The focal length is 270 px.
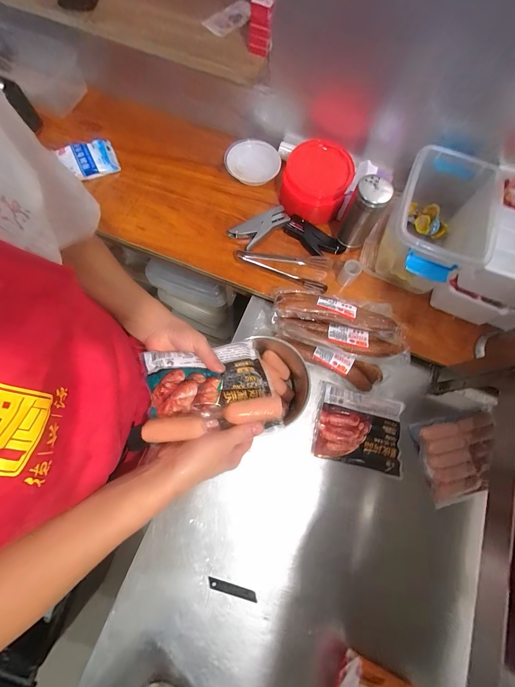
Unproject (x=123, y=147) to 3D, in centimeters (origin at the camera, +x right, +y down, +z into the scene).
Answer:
(-35.8, -52.5, 73.1)

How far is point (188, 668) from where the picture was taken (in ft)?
1.492

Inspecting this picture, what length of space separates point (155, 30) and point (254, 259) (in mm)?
498

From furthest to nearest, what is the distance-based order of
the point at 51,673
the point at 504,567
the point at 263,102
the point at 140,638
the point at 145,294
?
the point at 51,673
the point at 263,102
the point at 504,567
the point at 140,638
the point at 145,294

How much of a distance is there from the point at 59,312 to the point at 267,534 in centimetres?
52.6

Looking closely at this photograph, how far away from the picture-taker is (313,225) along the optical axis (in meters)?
0.665

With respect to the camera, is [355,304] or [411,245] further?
[355,304]

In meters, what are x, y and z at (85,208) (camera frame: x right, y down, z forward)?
(-0.201, -0.157, 0.317)

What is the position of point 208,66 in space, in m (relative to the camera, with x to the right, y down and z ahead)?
(-0.099, -0.557, 0.547)

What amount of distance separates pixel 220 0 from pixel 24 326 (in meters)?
0.848

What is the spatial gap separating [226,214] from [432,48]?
18.31 inches

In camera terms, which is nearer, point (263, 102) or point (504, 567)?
point (504, 567)

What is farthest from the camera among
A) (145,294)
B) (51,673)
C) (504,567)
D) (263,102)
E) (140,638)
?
(51,673)

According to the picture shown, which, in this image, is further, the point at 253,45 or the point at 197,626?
the point at 253,45

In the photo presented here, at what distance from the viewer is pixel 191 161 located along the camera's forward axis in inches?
28.53

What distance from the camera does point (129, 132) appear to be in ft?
2.411

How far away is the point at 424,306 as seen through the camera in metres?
0.633

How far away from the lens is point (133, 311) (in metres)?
0.405

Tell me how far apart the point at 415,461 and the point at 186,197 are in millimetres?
815

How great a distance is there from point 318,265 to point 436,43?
1.275 ft

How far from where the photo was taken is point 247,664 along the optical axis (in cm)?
46.5

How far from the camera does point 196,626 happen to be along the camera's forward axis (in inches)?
18.66

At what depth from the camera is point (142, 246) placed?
2.134 feet
